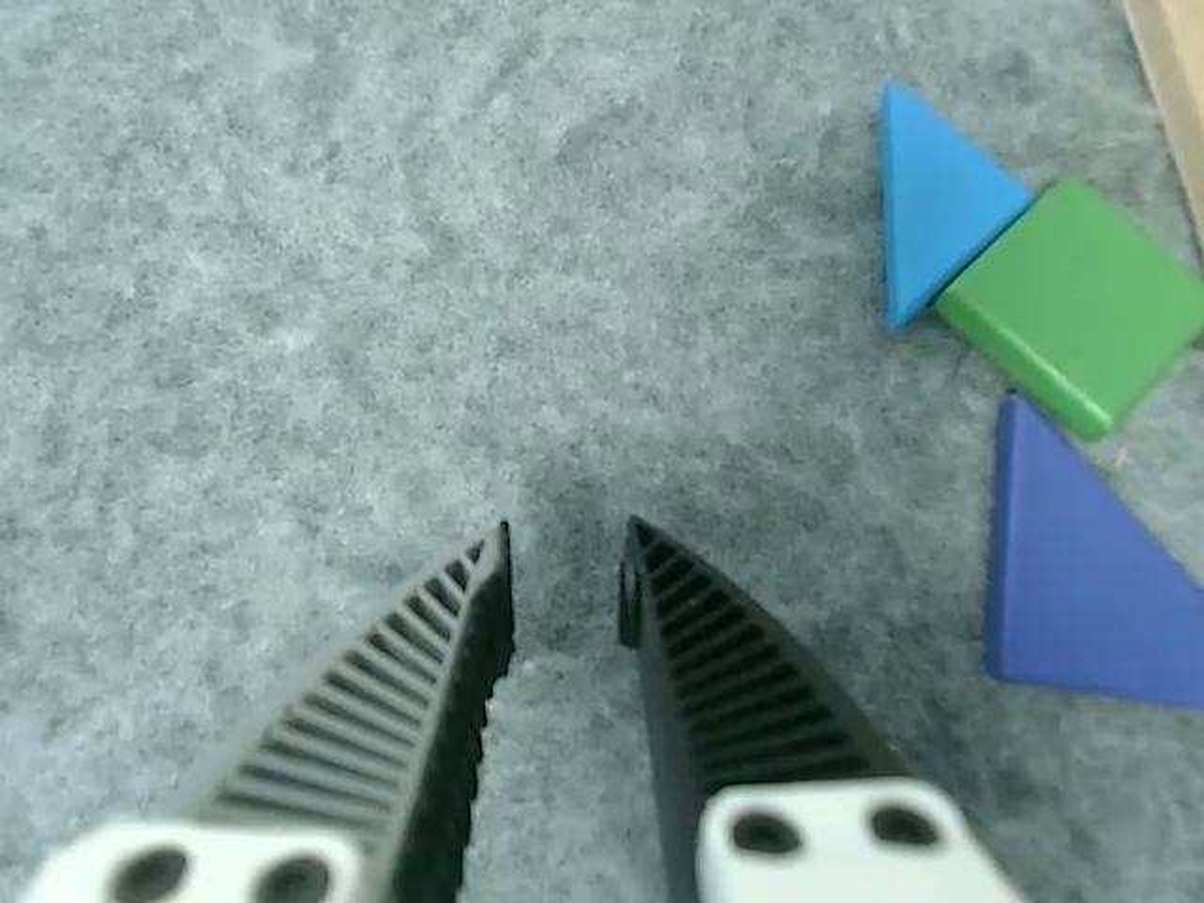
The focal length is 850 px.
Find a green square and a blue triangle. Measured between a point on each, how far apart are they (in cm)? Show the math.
Green square: at (1077, 301), depth ≈ 14.4 cm
Blue triangle: at (1093, 612), depth ≈ 13.6 cm
Difference in the image plane ≈ 5.1 cm
Depth difference = 14.4 - 13.6 = 0.8 cm
Total distance = √(difference in the image plane² + depth difference²) = √(5.1² + 0.8²) = 5.2 cm
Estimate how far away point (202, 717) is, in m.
0.15
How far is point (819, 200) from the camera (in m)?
0.16
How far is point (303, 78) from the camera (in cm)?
17.6
